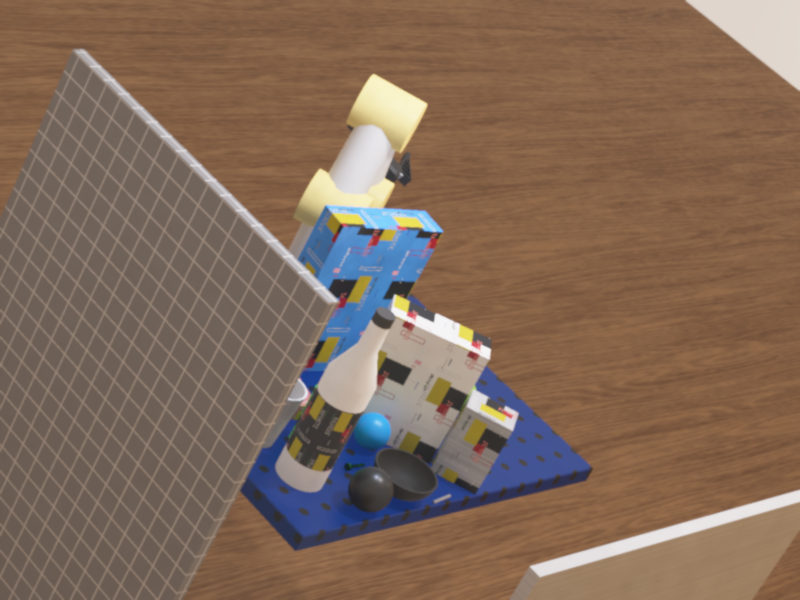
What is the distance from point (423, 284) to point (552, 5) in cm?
237.5

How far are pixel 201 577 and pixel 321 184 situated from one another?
923 mm

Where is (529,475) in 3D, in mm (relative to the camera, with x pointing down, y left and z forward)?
(280, -206, 3587)

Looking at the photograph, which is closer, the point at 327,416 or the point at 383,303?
the point at 327,416

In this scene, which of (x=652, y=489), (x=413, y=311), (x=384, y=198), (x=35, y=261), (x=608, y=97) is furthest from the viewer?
(x=608, y=97)

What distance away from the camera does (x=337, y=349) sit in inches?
139.81

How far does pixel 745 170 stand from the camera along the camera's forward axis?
23.396 ft

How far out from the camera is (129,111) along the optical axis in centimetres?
298.9

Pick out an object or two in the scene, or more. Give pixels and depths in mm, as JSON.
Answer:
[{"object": "ball", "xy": [372, 431], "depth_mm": 3399}, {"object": "bowl", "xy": [407, 474], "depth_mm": 3404}]

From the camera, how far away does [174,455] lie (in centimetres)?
298.6

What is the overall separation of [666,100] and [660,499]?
97.85 inches

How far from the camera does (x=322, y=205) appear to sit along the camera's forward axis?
11.654 ft

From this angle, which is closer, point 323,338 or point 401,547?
point 323,338

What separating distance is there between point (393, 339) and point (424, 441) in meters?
0.182

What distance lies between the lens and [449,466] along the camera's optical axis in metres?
3.453

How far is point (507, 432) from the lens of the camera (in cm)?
341.0

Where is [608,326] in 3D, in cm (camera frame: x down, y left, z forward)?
(6.8, -53.3, 575.4)

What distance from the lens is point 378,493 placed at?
3250 mm
